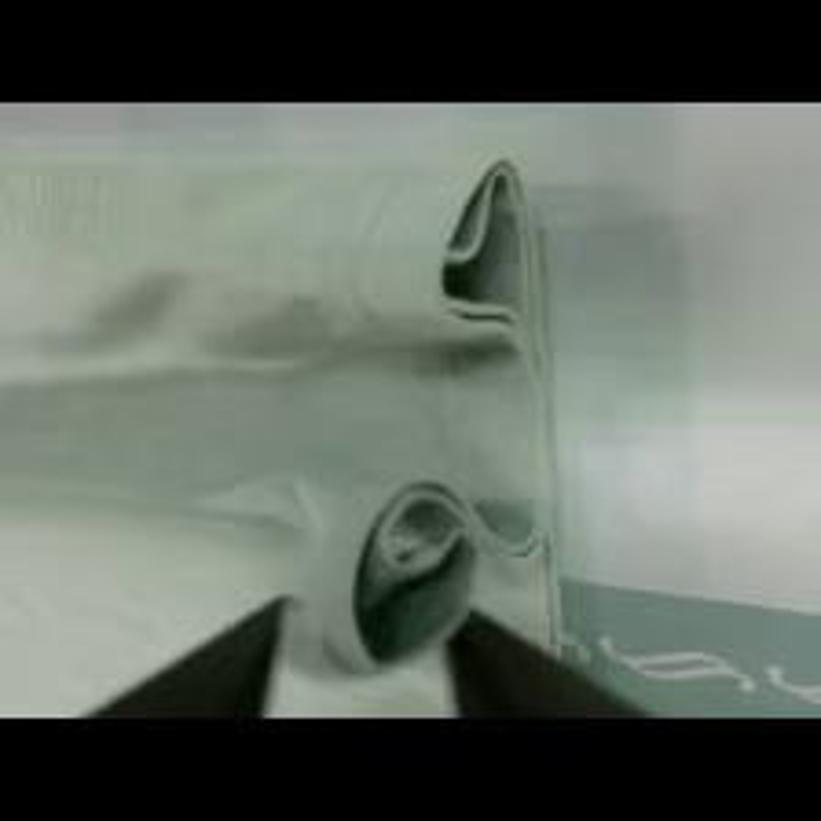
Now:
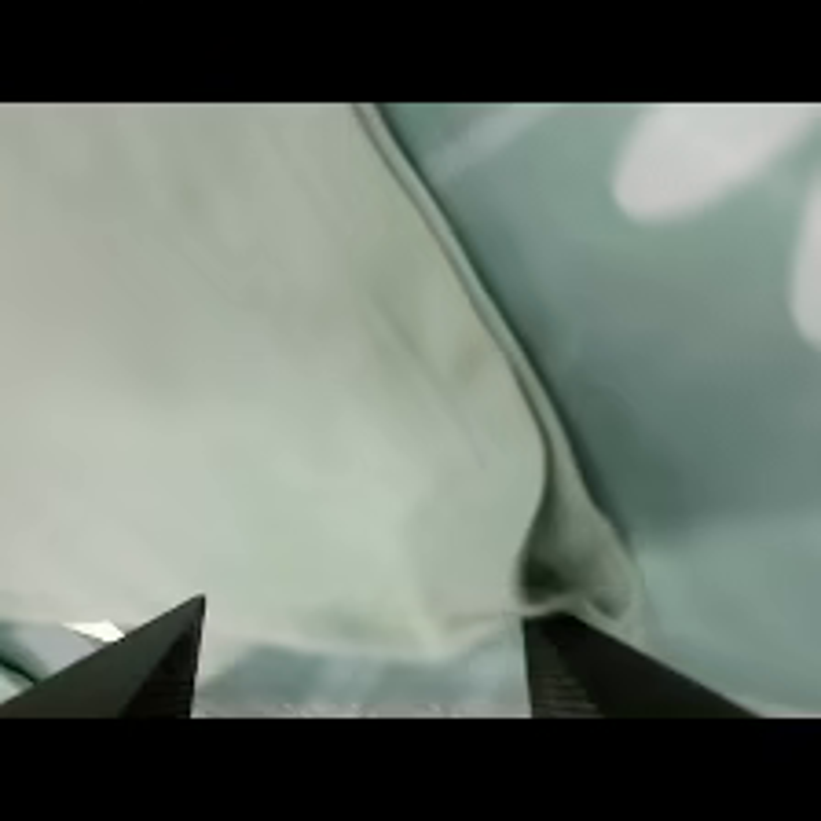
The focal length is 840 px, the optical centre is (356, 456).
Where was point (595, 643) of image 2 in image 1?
on the gripper
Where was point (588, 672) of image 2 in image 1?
on the gripper
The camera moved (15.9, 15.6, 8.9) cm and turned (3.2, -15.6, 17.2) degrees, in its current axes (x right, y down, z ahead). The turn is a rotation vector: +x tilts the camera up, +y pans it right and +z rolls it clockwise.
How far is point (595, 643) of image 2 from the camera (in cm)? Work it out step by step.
Match in image 1: it moves with the camera, so can't triangulate
Estimated depth: about 16.5 cm
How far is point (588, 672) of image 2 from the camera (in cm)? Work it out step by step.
Match in image 1: it moves with the camera, so can't triangulate
Estimated depth: about 15.6 cm
